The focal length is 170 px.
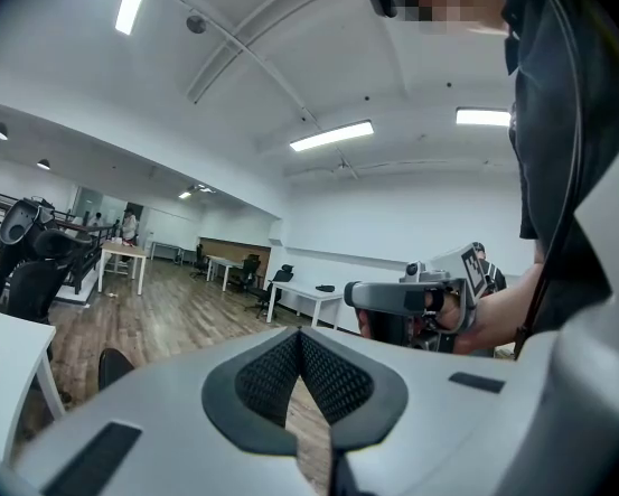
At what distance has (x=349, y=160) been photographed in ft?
9.701

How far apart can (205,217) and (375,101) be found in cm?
598.3

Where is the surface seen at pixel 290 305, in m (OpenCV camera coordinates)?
(-0.400, 1.230, 3.512)

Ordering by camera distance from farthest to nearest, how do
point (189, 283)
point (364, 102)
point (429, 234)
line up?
point (189, 283)
point (429, 234)
point (364, 102)

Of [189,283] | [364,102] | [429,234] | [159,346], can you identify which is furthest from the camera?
[189,283]

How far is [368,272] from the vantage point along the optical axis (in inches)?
110.97

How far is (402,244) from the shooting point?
2616 millimetres

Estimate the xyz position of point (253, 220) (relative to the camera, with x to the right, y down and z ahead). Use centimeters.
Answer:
(-148.0, -75.0, 431.2)

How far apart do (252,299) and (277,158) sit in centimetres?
303.7

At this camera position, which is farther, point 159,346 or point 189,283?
point 189,283

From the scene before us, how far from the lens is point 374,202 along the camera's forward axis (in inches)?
116.52

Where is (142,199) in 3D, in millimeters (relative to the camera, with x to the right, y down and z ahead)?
(-4975, -1474, 3653)

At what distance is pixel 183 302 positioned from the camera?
2.271 meters

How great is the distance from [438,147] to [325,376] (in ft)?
10.968

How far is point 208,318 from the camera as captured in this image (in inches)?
80.85

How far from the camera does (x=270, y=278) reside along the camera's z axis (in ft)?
12.429

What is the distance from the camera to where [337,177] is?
332.7 cm

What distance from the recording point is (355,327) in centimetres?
262.7

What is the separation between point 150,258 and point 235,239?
309.5cm

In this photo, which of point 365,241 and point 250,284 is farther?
point 250,284

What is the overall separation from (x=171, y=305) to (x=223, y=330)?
3.440 feet

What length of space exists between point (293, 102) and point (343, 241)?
93.60 inches
